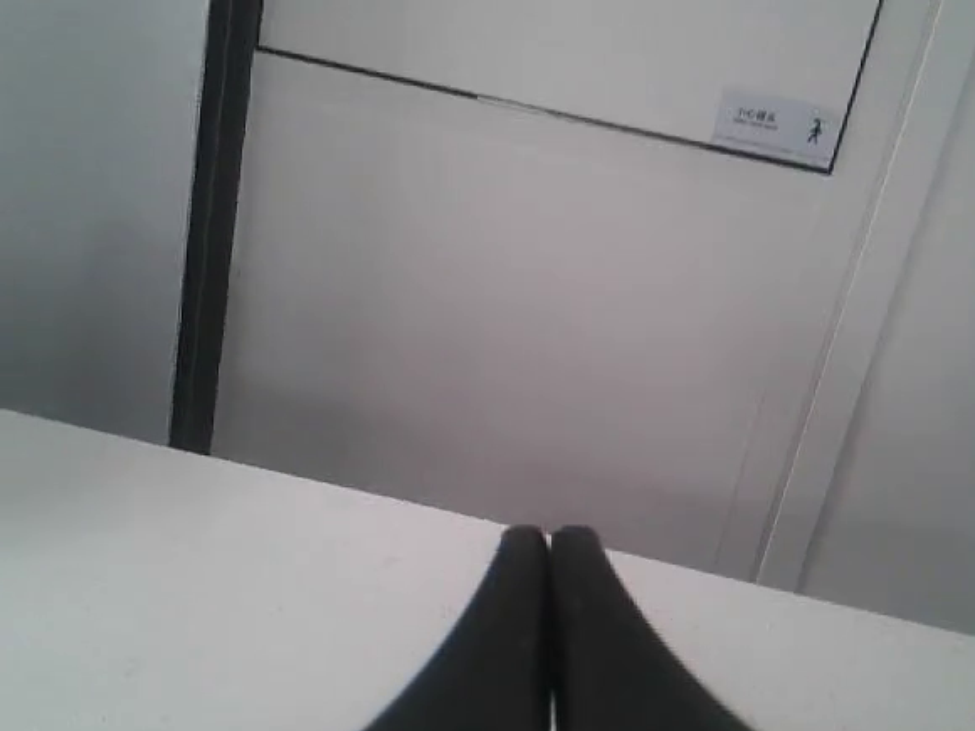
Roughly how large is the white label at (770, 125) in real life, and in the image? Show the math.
Actual span ≈ 14.4 cm
Edge pixels: (719, 114), (835, 140)
Span in pixels = sqrt((835 - 719)^2 + (140 - 114)^2) = 119 px
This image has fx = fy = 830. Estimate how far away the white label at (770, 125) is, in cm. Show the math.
Distance from the camera = focal length * actual span / span in pixels = 830 * 14.4 / 119 = 100.4 cm
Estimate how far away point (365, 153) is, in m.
1.06
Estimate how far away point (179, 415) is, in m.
1.11
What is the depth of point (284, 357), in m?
1.14
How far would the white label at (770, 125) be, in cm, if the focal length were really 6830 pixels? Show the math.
Distance from the camera = focal length * actual span / span in pixels = 6830 * 14.4 / 119 = 826.5 cm
